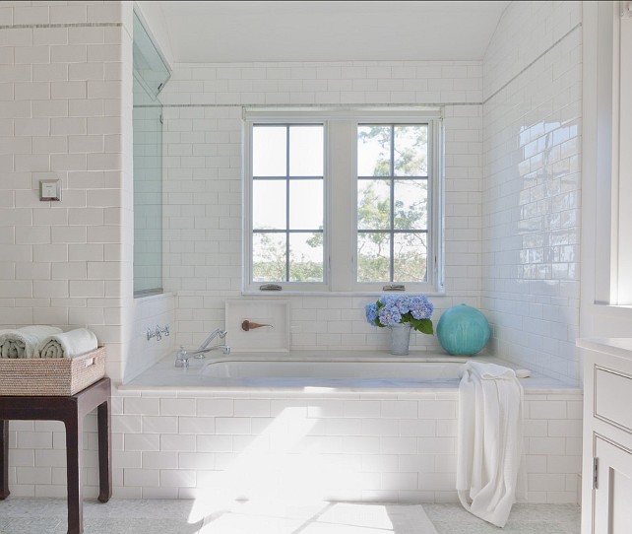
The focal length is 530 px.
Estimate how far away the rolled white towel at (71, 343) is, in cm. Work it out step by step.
Edge pixels: (36, 353), (96, 337)
Actual span ≈ 26.6 cm
Apparent span = sqrt((96 - 36)^2 + (353 - 337)^2) = 62 px
Depth = focal length * actual span / apparent span = 530 * 26.6 / 62 = 227.4 cm
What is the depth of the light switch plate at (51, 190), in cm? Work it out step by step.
Edge pixels: (50, 179), (50, 201)
Actual span ≈ 10.7 cm
Apparent span = 201 - 179 = 22 px
Depth = focal length * actual span / apparent span = 530 * 10.7 / 22 = 257.8 cm
